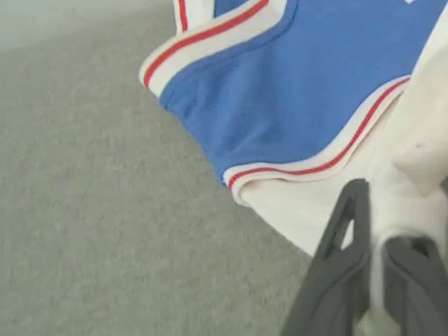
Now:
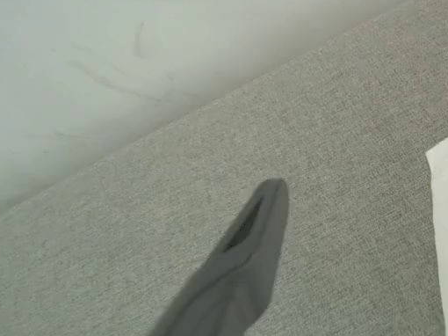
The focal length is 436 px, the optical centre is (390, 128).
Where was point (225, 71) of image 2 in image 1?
out of view
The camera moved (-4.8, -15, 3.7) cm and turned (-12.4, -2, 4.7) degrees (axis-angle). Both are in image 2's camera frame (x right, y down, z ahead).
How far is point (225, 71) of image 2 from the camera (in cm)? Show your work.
Same point in image 1: out of view, so can't triangulate
Depth by eye: about 34.3 cm
